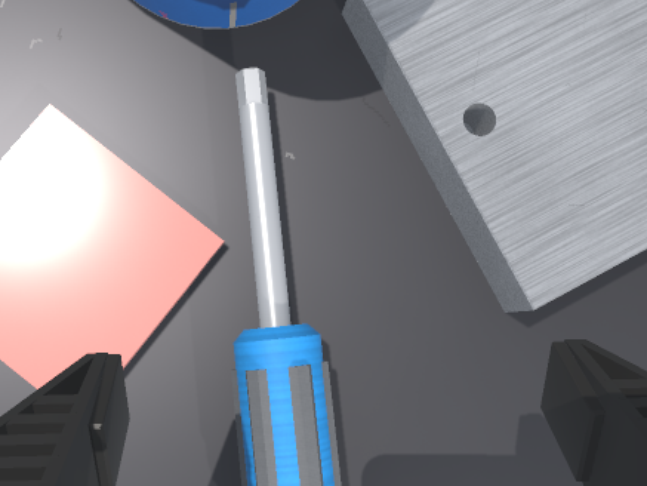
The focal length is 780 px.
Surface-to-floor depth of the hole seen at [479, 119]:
0.02 m
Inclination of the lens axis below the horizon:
80 degrees
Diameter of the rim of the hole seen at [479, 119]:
0.01 m
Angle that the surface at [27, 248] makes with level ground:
0 degrees
